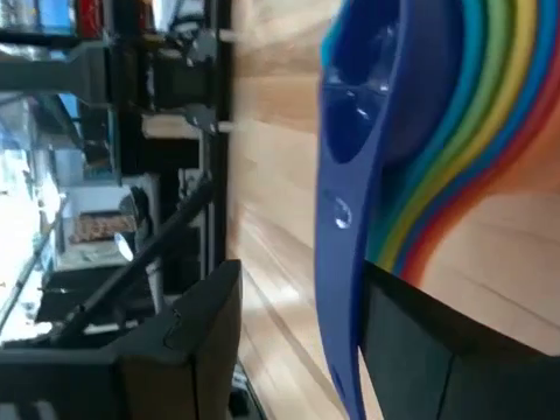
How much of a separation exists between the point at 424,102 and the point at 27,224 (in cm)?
430.9

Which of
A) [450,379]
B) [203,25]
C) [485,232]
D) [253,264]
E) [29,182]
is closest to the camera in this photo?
[450,379]

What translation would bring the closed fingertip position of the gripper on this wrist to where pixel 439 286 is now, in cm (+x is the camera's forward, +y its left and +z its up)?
(7.3, -7.0, -1.7)

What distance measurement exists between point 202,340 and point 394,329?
0.041 m

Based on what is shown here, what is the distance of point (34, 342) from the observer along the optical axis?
47.7cm

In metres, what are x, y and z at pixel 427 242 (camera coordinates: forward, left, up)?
(0.114, -0.043, -0.009)

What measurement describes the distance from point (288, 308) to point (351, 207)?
26.6cm

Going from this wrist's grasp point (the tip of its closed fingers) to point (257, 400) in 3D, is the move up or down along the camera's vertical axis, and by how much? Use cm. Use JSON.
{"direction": "down", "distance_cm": 20.7}

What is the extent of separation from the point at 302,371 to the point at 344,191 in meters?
0.269

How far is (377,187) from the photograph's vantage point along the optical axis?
3.68 inches

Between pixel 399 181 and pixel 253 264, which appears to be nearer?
pixel 399 181

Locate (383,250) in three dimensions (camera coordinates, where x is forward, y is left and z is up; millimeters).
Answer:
(113, -30, -12)

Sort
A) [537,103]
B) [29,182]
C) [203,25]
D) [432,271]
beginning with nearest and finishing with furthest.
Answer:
1. [537,103]
2. [432,271]
3. [203,25]
4. [29,182]

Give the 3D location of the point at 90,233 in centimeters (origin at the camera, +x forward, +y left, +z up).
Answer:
(417.2, 214.7, -27.0)

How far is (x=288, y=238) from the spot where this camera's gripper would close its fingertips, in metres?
0.230

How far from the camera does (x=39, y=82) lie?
444mm

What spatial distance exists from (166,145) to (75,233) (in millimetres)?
3795

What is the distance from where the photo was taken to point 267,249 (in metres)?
0.391

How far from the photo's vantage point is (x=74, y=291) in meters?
3.276

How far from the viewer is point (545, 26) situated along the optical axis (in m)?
0.080

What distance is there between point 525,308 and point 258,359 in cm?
34.6

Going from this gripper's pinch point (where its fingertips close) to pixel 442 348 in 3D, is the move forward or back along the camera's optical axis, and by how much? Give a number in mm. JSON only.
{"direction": "back", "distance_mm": 45}

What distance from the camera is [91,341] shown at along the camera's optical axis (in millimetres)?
505

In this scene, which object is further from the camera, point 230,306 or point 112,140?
point 112,140

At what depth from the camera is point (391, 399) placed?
8.4cm

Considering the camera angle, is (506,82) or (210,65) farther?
(210,65)

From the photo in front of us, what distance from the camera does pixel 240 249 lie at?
47.3 cm
